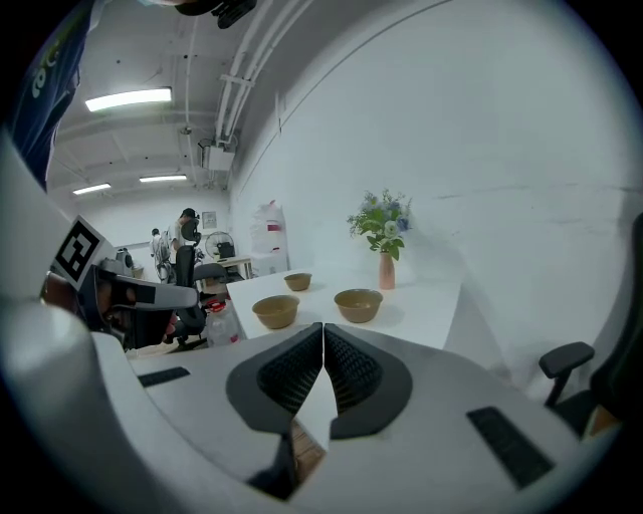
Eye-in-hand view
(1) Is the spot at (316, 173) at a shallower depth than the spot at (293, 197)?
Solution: yep
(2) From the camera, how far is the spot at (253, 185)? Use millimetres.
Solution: Looks like 2196 mm.
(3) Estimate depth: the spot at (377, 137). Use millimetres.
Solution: Depth: 603 mm.
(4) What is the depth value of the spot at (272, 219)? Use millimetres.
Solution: Close to 1413 mm.
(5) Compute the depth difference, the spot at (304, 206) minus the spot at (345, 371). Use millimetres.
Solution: Approximately 1069 mm.
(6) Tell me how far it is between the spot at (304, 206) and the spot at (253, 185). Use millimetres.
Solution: Just about 1608 mm.
